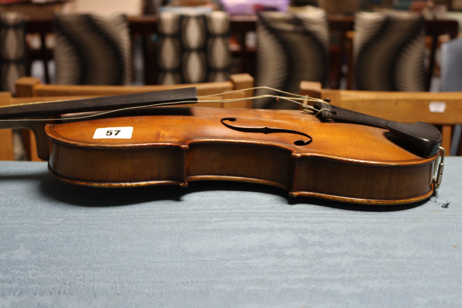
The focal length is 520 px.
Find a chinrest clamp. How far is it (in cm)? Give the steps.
Location: (440, 167)
Opposite edges: (436, 188), (442, 147)
Apparent size = √((442 - 436)² + (188 - 147)²) = 41 px
Physical size ≈ 3.7 cm
Depth = focal length · physical size / apparent size = 520 · 3.7 / 41 = 46.9 cm
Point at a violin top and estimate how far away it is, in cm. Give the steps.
Location: (253, 132)
Opposite edges: (48, 126), (431, 159)
Apparent size = √((431 - 48)² + (159 - 126)²) = 384 px
Physical size ≈ 34.9 cm
Depth = focal length · physical size / apparent size = 520 · 34.9 / 384 = 47.3 cm
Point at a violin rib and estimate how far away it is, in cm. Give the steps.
Location: (242, 154)
Opposite edges: (50, 143), (430, 165)
Apparent size = √((430 - 50)² + (165 - 143)²) = 381 px
Physical size ≈ 33.4 cm
Depth = focal length · physical size / apparent size = 520 · 33.4 / 381 = 45.6 cm
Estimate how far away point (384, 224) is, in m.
0.439
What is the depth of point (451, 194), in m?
0.487
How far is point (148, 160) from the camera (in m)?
0.449
